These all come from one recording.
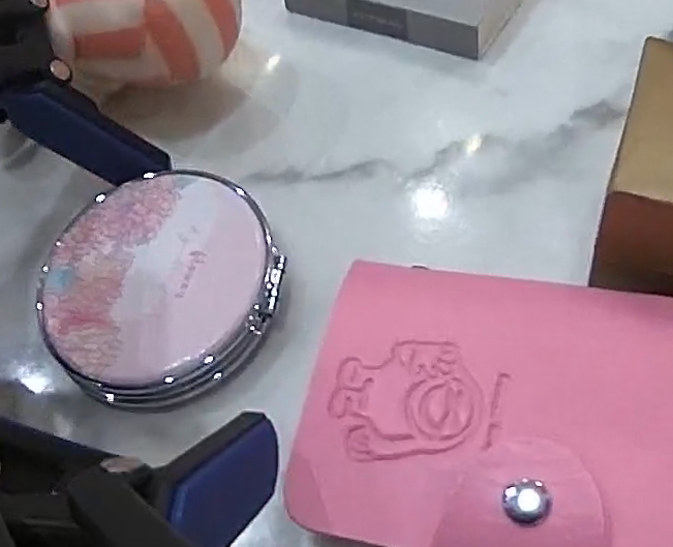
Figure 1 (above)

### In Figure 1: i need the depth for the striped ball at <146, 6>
Roughly 21.3 centimetres from the viewpoint.

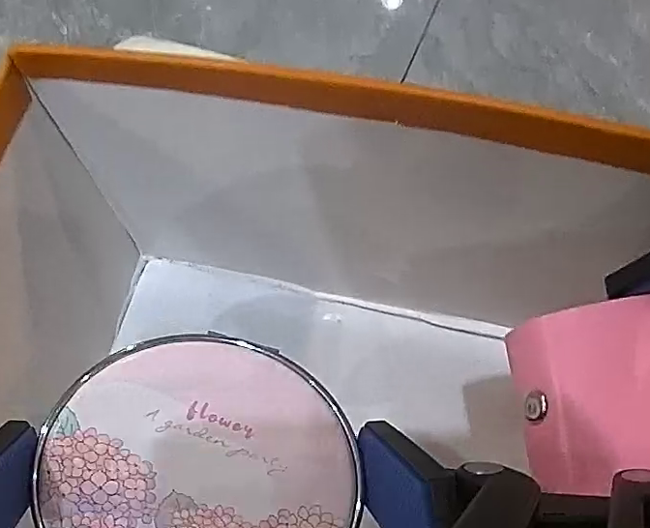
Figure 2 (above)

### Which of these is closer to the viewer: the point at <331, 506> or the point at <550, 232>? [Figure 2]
That would be the point at <331, 506>.

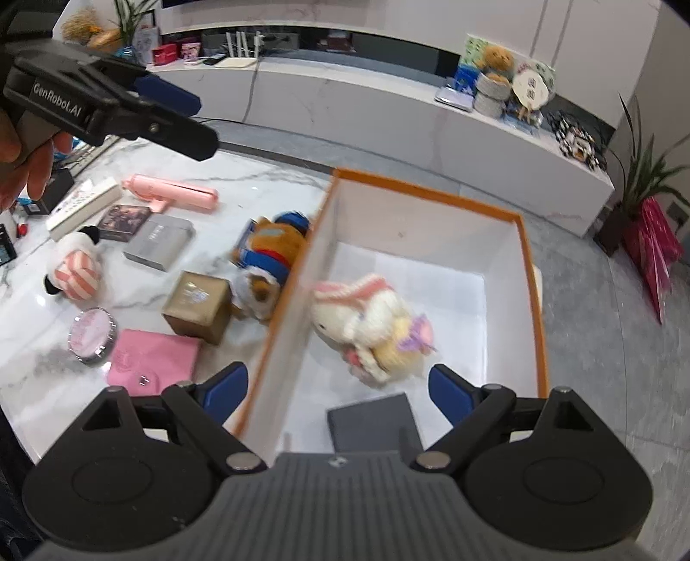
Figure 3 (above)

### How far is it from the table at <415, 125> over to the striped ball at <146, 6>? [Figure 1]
Estimated: 9.1 centimetres.

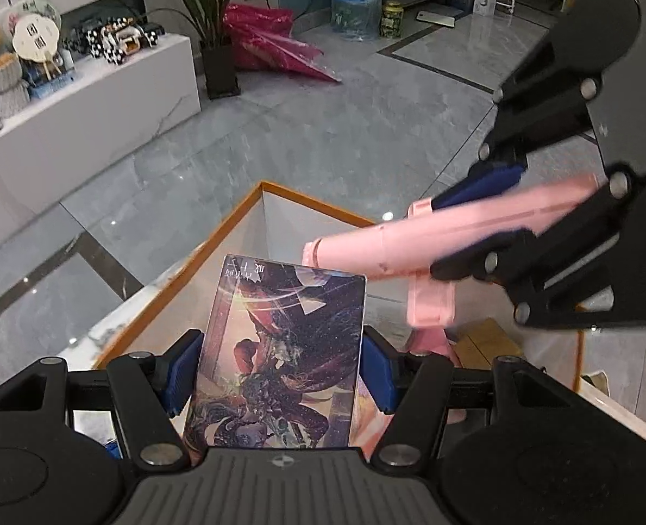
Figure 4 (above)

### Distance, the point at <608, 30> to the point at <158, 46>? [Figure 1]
My estimate is 15.3 centimetres.

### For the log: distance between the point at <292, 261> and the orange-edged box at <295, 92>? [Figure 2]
My estimate is 7.9 centimetres.

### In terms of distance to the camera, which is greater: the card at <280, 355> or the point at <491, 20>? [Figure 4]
I'd go with the point at <491, 20>.

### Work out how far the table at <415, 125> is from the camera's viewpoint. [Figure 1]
Estimated at 23.8 centimetres.

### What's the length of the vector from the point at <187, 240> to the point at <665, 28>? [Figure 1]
They're about 17.9 centimetres apart.

